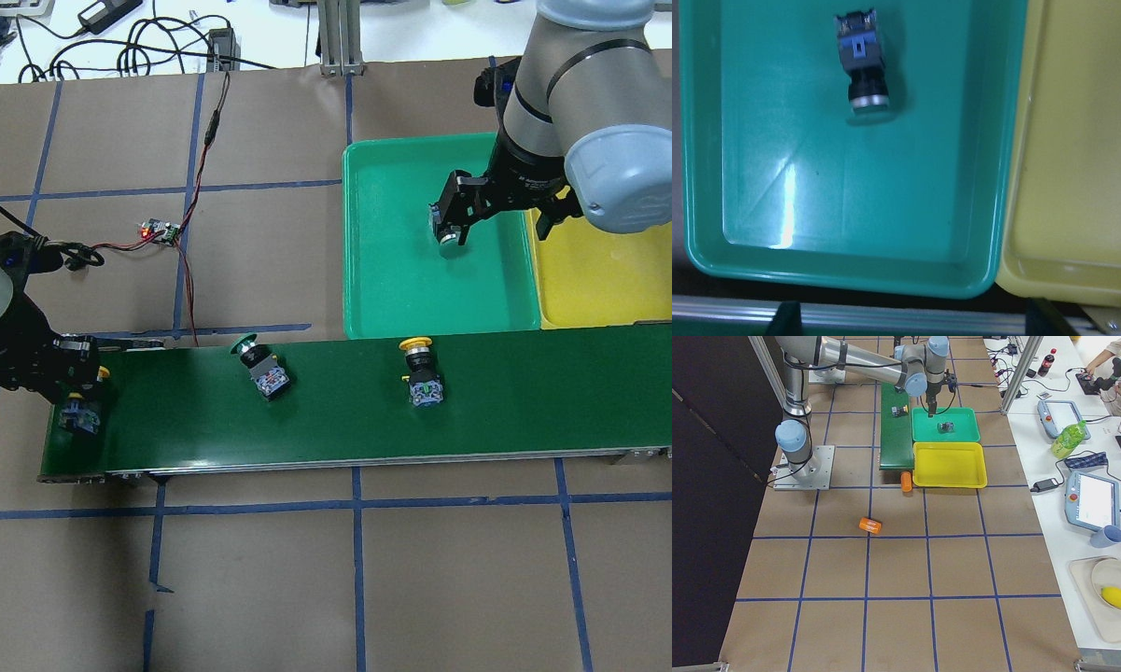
To land the fingertips on the green button at (862,60), translate the gripper 2.7 centimetres left, 12.4 centimetres up and 10.2 centimetres forward.
